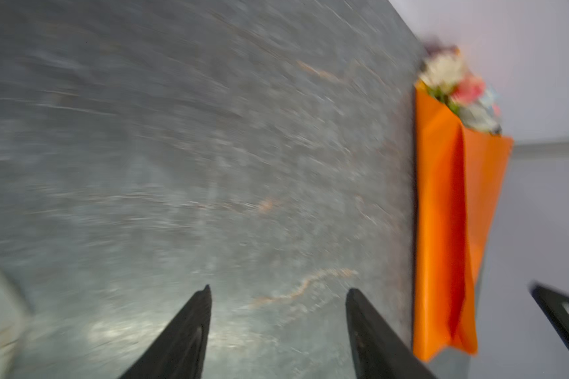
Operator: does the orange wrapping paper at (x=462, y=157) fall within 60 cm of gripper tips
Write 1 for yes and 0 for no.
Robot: 1
